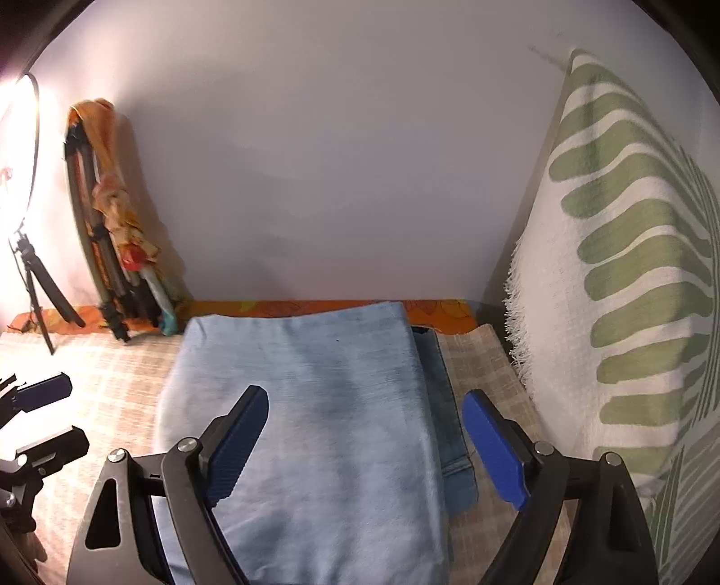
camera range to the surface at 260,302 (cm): 37.2
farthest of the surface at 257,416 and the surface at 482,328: surface at 482,328
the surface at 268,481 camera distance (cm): 17.0
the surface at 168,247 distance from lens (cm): 28.9
